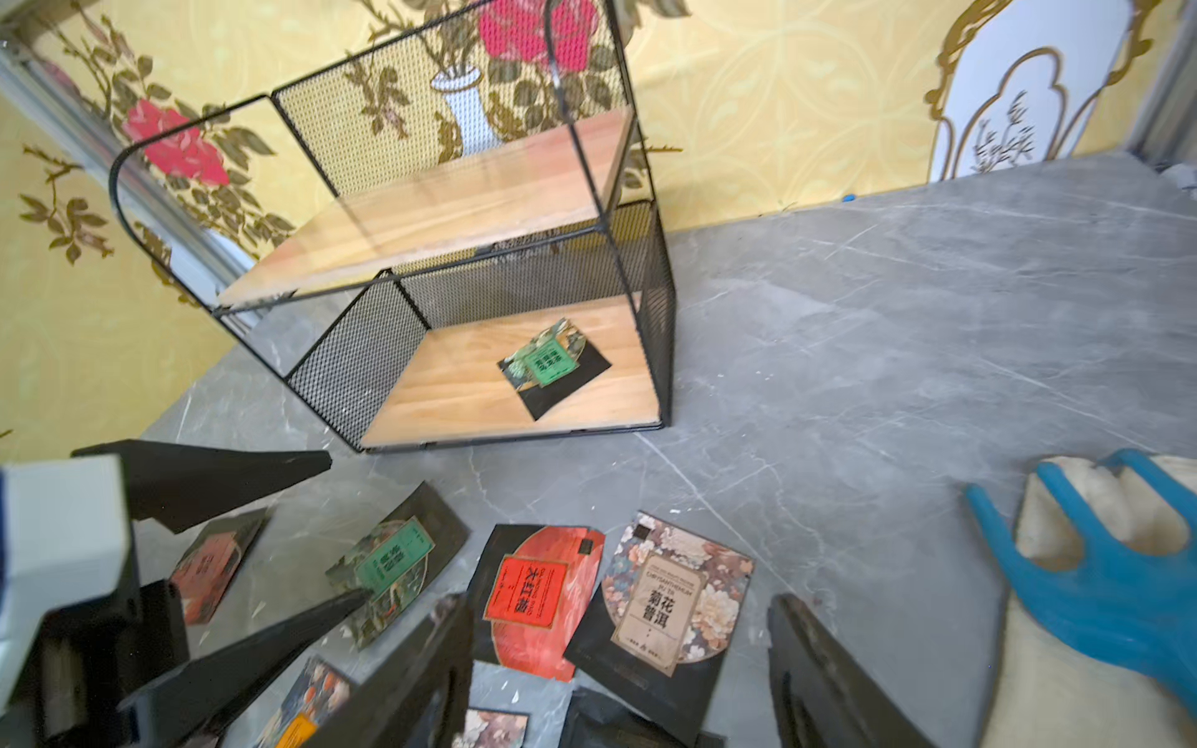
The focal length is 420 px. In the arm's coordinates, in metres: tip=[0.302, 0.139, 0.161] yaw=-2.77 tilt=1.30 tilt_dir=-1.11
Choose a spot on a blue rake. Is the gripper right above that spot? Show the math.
Blue rake: at (1070, 601)
Where the gripper would land: (709, 741)
Offset right in the picture ≈ 0.158 m
Offset up in the picture ≈ 0.035 m
Picture right, in the arm's axes = (cos(yaw), sin(yaw)) = (cos(-2.77), sin(-2.77)) = (-0.932, -0.363)
Picture up, in the arm's axes = (-sin(yaw), cos(yaw)) = (0.363, -0.932)
Move = offset right × picture right + offset up × picture up = 0.158 × (-0.932, -0.363) + 0.035 × (0.363, -0.932) = (-0.135, -0.090) m
New position = tip + move = (0.302, 0.139) + (-0.135, -0.090) = (0.167, 0.049) m
Length of the move = √((-0.135)² + (-0.090)²) = 0.162 m
Lined up (within 0.02 m)? 0.162 ≥ 0.02, so no
